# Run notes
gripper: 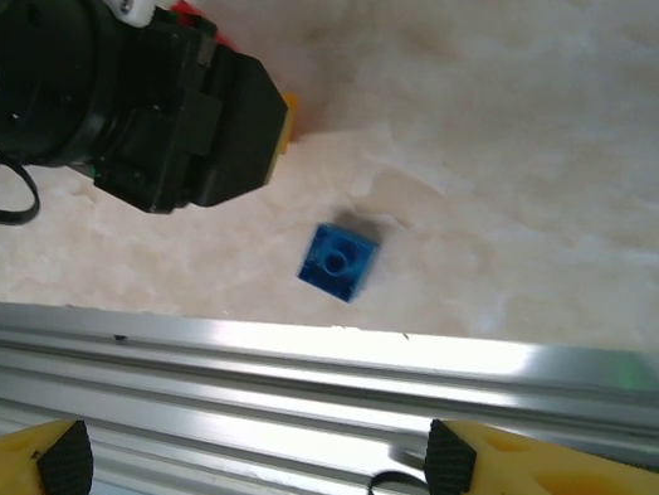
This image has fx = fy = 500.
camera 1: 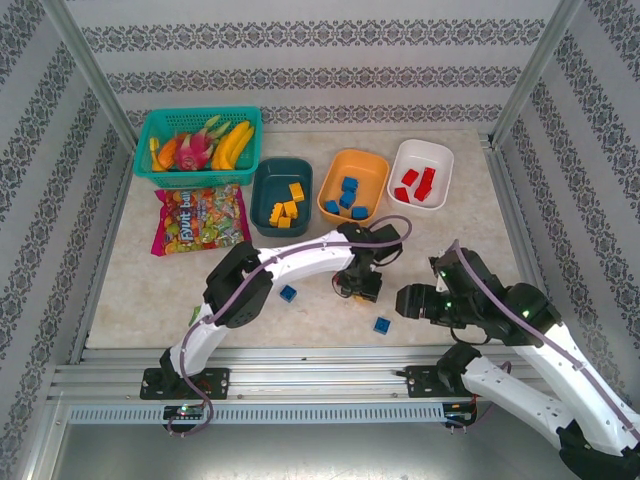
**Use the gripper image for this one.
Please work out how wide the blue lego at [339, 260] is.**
0.033 m

